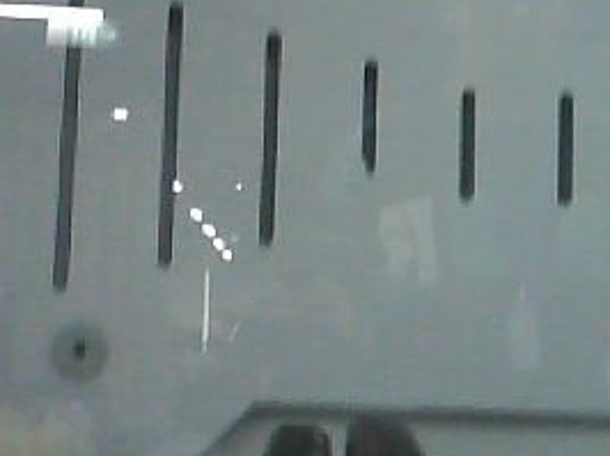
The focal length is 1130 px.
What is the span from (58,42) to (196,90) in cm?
13.4

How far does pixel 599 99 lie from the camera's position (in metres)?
1.048

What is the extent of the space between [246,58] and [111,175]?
164mm

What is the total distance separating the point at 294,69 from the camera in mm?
1046

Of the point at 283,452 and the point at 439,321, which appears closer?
the point at 283,452

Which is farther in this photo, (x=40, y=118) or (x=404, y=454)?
(x=40, y=118)

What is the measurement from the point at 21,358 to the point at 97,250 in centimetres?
12.0

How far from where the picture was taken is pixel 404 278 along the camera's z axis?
1.053m

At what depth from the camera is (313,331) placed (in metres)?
1.048

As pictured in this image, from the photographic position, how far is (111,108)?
1.044 metres

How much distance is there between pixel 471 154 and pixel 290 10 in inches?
8.47

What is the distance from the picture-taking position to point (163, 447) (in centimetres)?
104.8

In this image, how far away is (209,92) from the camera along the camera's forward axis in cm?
104.5

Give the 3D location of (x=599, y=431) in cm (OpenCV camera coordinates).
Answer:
(27.4, 19.0, 105.2)

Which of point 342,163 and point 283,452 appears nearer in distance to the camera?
point 283,452

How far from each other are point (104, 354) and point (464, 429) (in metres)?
0.339

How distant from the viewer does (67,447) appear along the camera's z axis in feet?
3.446

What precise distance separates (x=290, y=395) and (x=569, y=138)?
35.2 centimetres

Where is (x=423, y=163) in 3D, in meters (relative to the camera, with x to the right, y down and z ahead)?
(0.110, -0.060, 1.052)

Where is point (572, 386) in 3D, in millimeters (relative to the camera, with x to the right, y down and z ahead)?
(248, 147, 1049)

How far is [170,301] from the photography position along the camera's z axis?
105.7 centimetres
